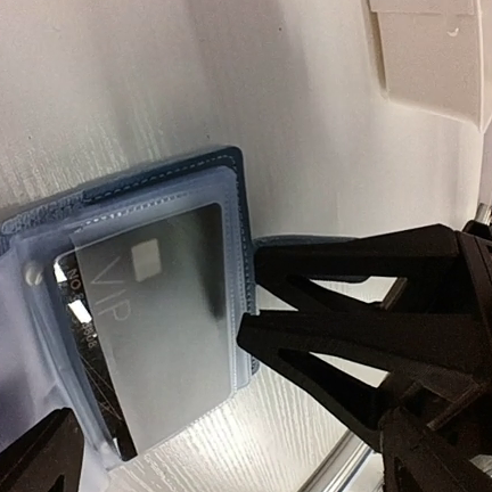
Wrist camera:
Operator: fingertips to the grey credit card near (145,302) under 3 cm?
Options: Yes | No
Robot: No
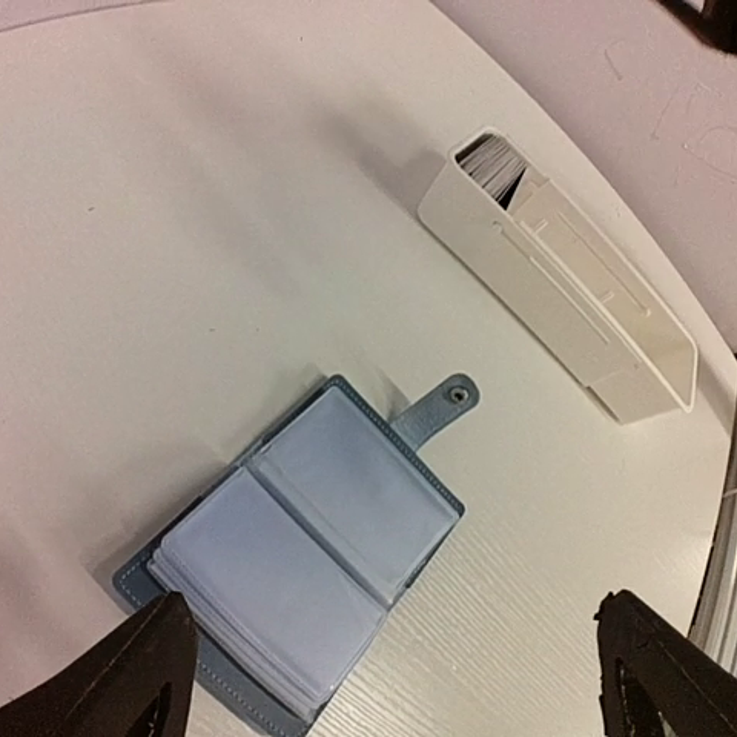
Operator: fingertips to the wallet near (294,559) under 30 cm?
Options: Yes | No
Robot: Yes
